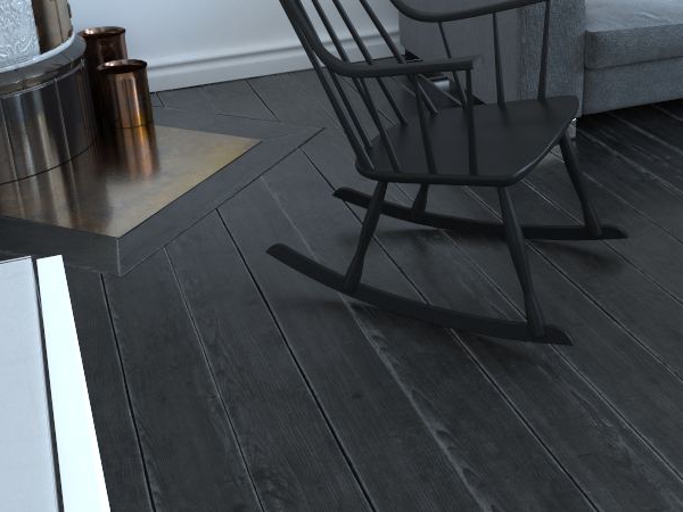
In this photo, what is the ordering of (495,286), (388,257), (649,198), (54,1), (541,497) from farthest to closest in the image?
(54,1)
(649,198)
(388,257)
(495,286)
(541,497)

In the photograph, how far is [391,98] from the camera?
95.1 inches

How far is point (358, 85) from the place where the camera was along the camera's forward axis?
2352 mm

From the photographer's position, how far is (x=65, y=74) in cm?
314

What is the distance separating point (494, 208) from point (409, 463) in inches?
42.2

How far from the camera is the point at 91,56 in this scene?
350 centimetres

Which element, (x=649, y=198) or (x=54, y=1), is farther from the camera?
(x=54, y=1)

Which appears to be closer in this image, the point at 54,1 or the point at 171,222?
the point at 171,222

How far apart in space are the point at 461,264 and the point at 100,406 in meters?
0.92

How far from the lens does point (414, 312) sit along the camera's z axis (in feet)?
7.38

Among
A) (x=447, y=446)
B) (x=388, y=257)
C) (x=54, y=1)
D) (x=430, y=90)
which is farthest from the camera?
(x=430, y=90)

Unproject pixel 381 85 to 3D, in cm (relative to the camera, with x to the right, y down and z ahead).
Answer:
(10, -41, 241)

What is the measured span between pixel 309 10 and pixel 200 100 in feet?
1.90

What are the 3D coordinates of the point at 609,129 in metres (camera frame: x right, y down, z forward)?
(0.87, -0.41, 3.20)

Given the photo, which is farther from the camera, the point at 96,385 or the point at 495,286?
the point at 495,286

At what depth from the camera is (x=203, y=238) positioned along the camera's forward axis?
268 centimetres

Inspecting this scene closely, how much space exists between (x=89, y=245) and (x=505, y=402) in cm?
126

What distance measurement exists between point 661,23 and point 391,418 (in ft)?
5.72

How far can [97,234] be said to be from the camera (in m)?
2.73

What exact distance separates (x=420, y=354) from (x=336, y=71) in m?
0.62

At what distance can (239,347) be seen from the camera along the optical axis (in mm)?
2201

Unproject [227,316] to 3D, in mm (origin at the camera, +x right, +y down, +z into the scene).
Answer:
(-260, 137, 2317)

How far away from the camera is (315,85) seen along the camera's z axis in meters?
3.77
